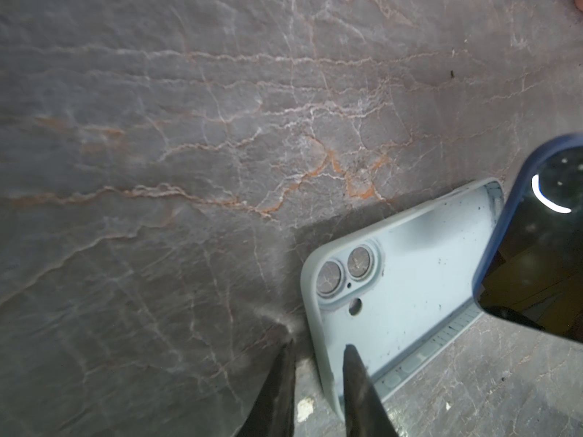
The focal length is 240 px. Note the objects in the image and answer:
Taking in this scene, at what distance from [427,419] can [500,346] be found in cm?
8.4

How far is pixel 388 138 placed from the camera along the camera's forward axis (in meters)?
0.118

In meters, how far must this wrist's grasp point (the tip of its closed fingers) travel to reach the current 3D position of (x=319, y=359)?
0.012

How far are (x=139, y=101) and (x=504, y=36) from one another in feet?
0.753

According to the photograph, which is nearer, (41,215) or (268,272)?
(41,215)

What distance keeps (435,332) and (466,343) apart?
37 millimetres

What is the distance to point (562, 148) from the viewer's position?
6.2cm

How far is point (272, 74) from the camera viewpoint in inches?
3.74

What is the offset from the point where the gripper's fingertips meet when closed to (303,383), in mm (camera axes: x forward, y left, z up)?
(11, 5, -16)

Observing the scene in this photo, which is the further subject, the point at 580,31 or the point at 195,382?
the point at 580,31

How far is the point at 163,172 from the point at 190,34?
4.4 centimetres

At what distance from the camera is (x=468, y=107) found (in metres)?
0.142

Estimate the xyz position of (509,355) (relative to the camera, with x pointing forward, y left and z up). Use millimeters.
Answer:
(172, -170, -100)

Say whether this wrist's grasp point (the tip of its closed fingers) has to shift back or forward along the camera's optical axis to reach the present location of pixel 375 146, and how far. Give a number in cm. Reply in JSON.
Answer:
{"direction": "forward", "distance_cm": 2.1}

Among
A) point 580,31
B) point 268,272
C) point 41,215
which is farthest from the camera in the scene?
point 580,31

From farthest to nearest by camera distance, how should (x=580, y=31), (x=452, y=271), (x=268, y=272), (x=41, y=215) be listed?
(x=580, y=31) > (x=452, y=271) > (x=268, y=272) > (x=41, y=215)

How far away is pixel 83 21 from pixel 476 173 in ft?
0.637

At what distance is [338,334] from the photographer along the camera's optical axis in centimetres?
10.9

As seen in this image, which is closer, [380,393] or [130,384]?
[130,384]

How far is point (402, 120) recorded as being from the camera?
4.77 inches

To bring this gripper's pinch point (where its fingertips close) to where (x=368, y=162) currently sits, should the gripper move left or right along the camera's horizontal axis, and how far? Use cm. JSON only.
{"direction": "right", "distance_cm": 2.7}

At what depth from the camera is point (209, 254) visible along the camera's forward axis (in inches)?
3.52

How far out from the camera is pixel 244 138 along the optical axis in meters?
0.092

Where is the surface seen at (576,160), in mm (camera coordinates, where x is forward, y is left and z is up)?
(61, -83, 16)

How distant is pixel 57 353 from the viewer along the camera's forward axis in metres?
0.076

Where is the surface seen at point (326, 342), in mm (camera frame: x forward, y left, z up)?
(106, -16, -51)
